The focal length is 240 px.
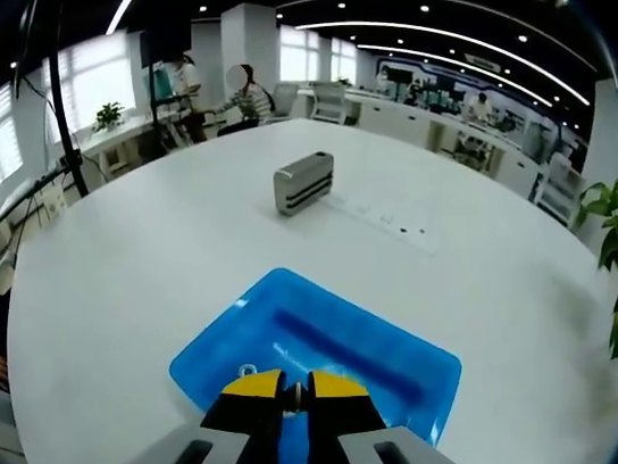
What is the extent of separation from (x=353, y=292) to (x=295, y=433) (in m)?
0.150

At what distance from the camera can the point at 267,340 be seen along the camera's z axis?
190 millimetres

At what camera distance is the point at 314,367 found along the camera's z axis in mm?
171

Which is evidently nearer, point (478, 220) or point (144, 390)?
point (144, 390)

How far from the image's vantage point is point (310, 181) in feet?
1.139

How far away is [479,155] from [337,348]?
14.404 feet

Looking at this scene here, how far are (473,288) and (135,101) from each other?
15.130 feet

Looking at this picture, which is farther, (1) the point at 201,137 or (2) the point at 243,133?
(1) the point at 201,137

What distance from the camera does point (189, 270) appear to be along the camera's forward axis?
25.2 centimetres

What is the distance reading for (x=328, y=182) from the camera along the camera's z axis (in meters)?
0.388

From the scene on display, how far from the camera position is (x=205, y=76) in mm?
3499

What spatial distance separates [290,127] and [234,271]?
0.708m

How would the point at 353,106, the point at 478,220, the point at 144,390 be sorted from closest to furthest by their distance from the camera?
the point at 144,390, the point at 478,220, the point at 353,106

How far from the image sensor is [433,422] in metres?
0.099

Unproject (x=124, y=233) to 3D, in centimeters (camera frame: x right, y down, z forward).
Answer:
(-29.4, -0.5, 30.2)

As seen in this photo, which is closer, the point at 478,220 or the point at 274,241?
the point at 274,241

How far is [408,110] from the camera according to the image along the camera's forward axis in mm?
2026

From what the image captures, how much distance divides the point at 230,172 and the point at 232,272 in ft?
0.960

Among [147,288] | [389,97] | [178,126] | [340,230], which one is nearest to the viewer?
[147,288]

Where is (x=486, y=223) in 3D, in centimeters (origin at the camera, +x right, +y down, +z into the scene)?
(35.1, -2.6, 37.9)

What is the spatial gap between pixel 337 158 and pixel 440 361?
505mm

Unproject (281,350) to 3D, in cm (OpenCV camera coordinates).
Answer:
(-2.3, 9.9, 18.3)

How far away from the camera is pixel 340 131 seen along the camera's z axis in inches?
32.08
